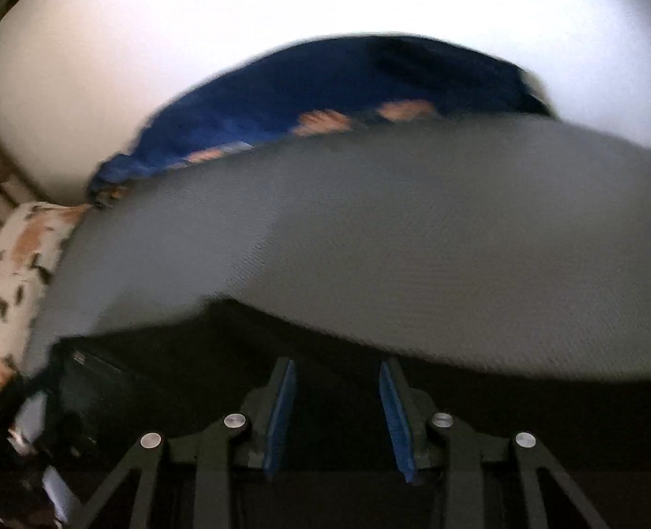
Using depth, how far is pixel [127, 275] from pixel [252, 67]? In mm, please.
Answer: 316 mm
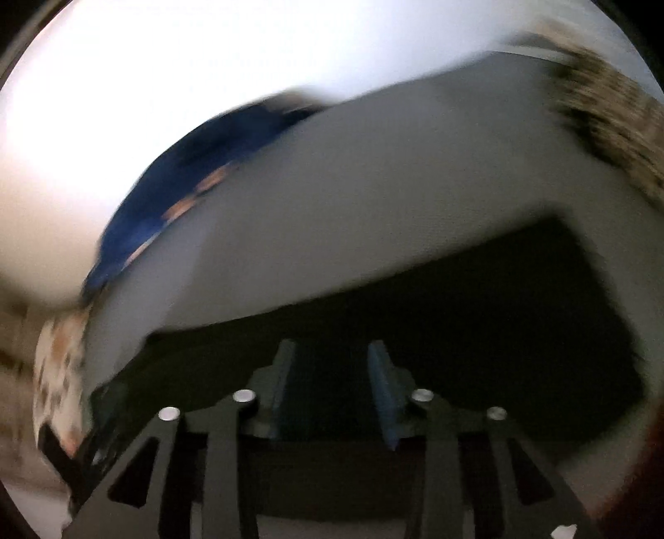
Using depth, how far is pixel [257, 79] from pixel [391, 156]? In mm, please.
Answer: 290 mm
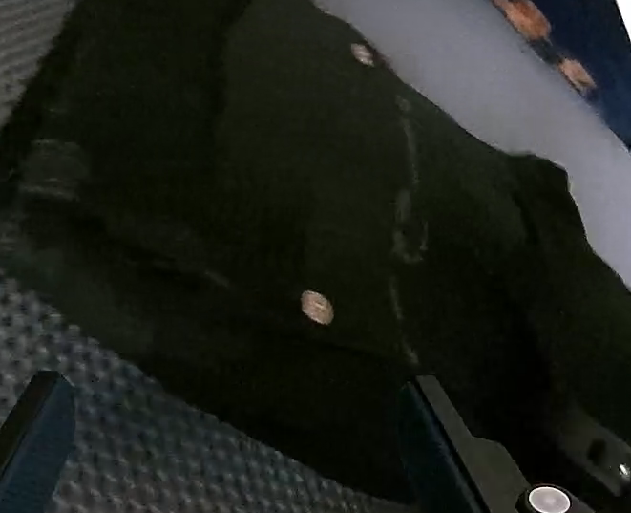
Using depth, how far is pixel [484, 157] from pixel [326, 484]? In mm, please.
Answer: 210 mm
